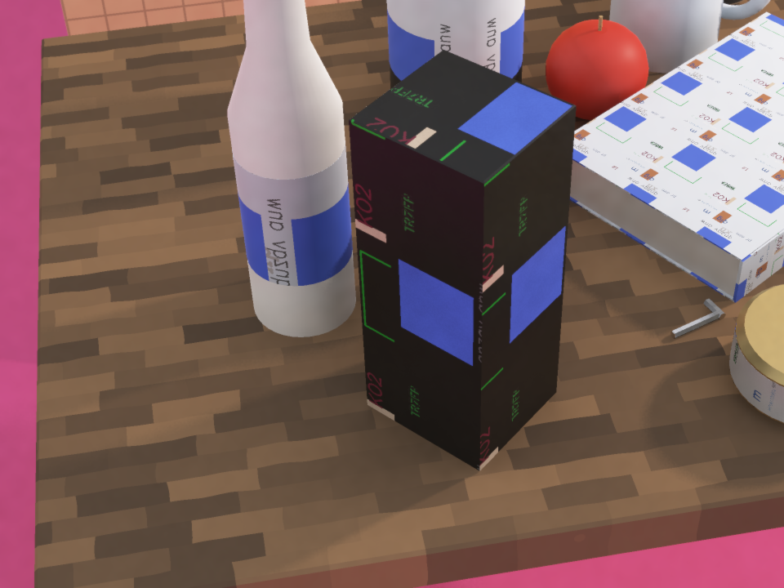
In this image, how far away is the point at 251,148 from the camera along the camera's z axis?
722 mm

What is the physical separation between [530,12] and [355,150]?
1.447 ft

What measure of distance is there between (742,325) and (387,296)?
0.199 m

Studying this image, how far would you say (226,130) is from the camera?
954 mm

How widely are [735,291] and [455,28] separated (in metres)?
0.234

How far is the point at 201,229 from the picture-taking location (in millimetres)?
881

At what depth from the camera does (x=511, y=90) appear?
2.128ft

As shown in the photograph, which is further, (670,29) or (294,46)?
(670,29)

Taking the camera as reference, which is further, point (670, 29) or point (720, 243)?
point (670, 29)

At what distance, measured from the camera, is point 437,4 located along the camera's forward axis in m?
0.861

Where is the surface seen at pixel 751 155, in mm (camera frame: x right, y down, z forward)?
(219, -84, 863)

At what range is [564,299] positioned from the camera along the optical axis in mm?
824

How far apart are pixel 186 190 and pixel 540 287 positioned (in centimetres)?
30.3

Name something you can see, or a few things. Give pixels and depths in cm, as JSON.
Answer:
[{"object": "hex key", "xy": [701, 321], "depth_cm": 80.1}]

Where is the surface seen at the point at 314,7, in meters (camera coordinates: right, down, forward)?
(-0.058, -0.214, 1.061)

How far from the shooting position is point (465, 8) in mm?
861

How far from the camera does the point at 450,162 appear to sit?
61.1cm
